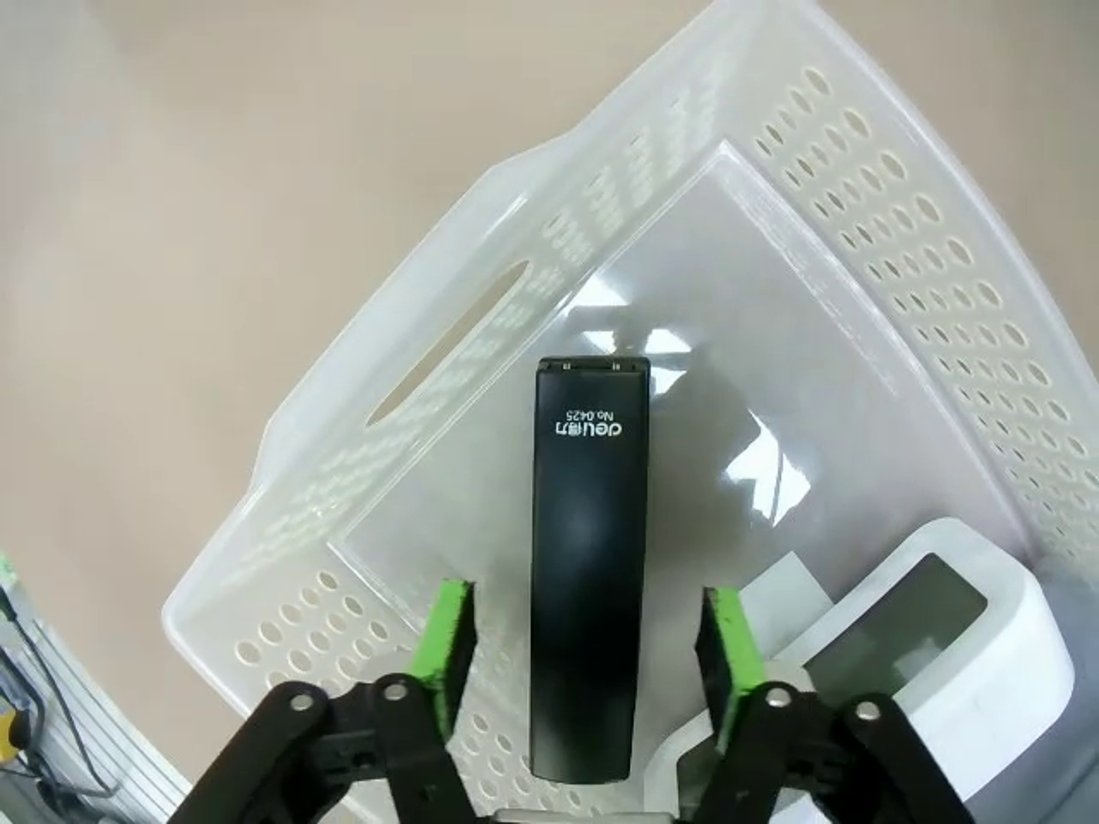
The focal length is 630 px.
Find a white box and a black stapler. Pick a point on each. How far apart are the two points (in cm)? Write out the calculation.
White box: at (936, 644), depth ≈ 12.8 cm
Black stapler: at (588, 569), depth ≈ 15.0 cm
Offset in the image plane ≈ 9.0 cm
Depth offset = 15.0 - 12.8 = 2.2 cm
Straight-line distance = √(offset in the image plane² + depth offset²) = √(9.0² + 2.2²) = 9.3 cm
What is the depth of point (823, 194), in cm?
14.2
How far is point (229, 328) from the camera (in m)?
0.213
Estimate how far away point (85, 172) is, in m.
0.222
